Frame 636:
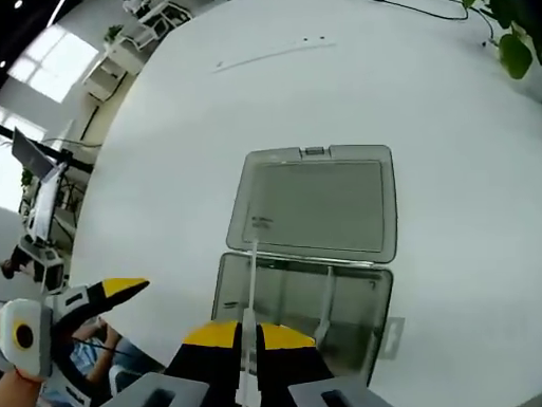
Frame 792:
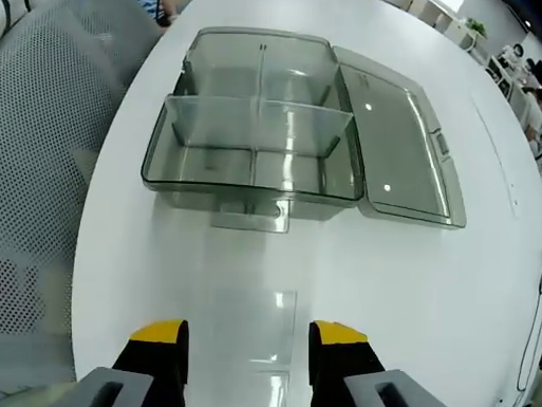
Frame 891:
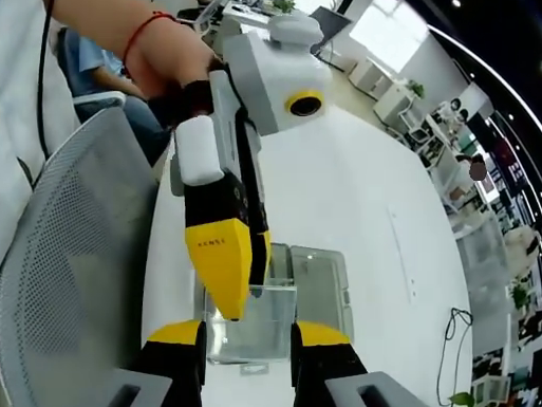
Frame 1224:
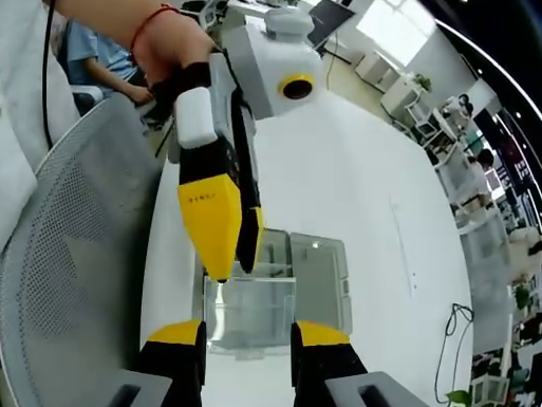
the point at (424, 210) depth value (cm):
66
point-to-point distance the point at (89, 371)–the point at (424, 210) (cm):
92
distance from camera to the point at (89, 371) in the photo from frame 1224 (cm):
12
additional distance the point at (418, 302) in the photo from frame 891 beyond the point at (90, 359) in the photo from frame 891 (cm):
32
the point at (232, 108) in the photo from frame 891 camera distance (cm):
12
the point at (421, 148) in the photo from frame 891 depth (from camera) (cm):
290
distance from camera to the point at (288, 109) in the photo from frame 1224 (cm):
17
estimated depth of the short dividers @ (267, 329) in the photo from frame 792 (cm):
12
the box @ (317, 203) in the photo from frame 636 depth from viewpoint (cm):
22
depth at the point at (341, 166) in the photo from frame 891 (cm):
57
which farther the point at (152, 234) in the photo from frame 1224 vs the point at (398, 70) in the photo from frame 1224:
point at (398, 70) in the photo from frame 1224
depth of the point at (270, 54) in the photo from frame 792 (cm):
18
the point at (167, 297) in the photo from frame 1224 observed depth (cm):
25
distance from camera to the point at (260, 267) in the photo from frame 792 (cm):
13
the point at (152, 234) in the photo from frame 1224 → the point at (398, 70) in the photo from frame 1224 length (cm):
479
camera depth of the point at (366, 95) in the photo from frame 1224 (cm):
336
